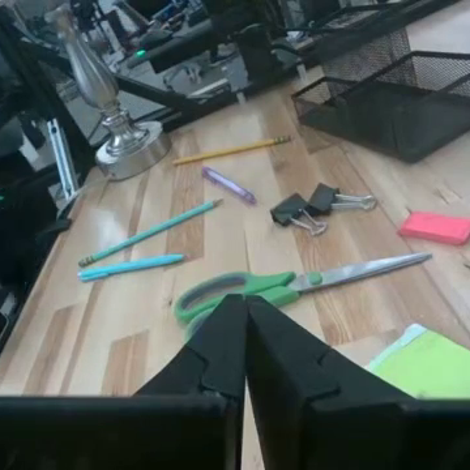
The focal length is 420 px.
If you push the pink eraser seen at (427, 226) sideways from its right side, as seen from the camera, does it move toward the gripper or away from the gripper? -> toward the gripper
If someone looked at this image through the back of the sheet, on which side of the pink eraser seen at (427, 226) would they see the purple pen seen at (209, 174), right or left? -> right
